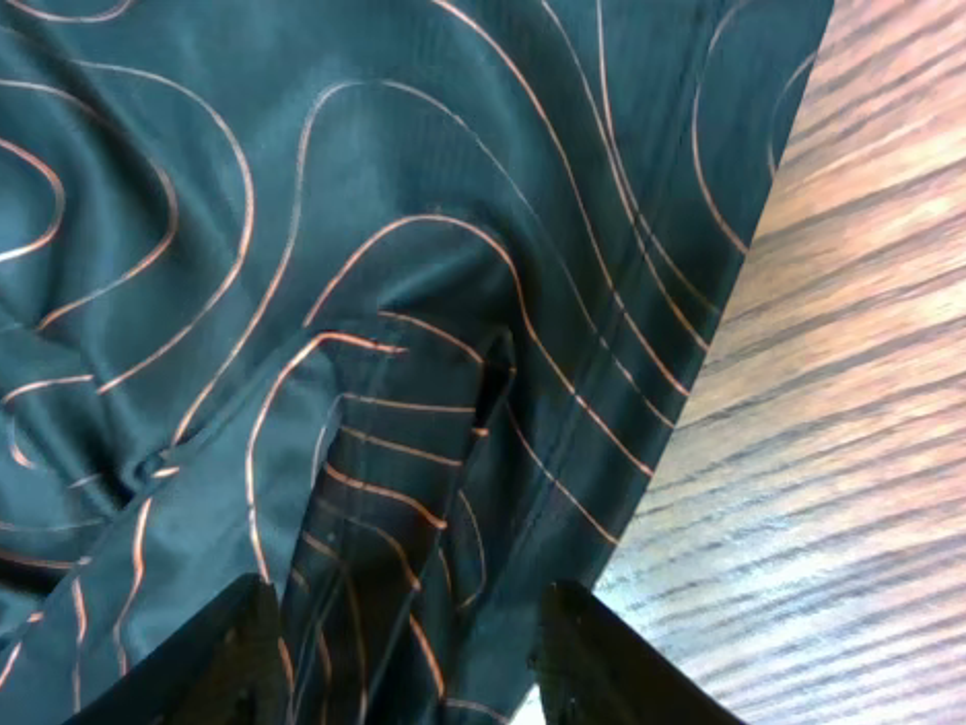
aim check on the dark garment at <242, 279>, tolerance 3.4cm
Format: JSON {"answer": false}
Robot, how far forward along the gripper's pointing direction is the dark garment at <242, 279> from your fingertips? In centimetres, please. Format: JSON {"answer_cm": 6.1}
